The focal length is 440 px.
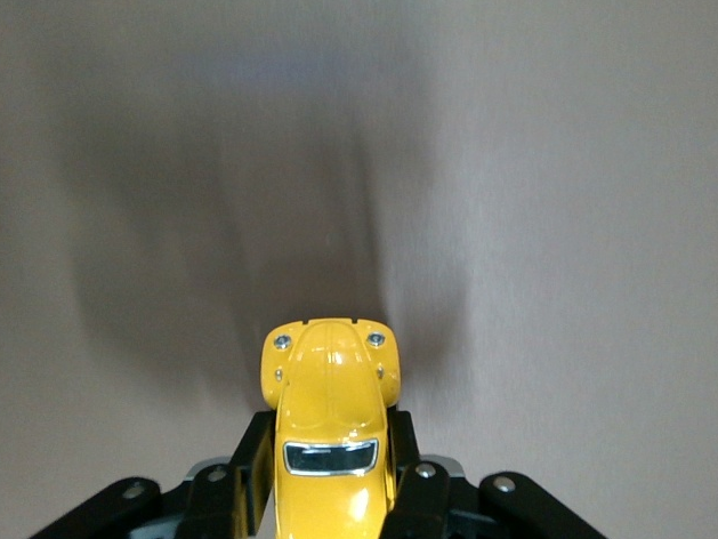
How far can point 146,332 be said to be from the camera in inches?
6.52

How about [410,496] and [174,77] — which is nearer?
[410,496]

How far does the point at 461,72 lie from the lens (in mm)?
149

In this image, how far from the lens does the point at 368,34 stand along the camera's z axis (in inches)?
5.80

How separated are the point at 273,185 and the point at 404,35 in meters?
0.067

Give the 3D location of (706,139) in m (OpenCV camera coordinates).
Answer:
(0.121, -0.045, 0.152)

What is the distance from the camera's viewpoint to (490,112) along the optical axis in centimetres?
15.1

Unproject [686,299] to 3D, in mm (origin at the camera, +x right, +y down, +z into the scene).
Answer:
(122, 11, 162)

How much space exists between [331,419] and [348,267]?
54 mm

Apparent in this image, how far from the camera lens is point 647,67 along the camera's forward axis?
14.9 centimetres

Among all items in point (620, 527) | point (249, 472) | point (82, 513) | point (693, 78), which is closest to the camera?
point (82, 513)

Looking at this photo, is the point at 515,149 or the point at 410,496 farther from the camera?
the point at 515,149

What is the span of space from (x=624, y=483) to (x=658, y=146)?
132 millimetres

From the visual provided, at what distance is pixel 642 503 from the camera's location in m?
0.177

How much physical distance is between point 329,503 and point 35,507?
135 millimetres

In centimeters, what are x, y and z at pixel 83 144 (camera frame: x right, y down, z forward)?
(-9.6, -4.4, 15.4)

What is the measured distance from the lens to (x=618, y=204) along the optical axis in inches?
6.16

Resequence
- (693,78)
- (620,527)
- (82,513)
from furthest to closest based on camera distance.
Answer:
1. (620,527)
2. (693,78)
3. (82,513)

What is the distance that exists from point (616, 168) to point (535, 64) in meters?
0.046

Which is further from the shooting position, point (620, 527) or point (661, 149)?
point (620, 527)

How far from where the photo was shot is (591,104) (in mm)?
151

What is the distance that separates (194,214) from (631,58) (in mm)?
160

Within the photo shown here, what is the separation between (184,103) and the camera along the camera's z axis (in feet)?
0.496
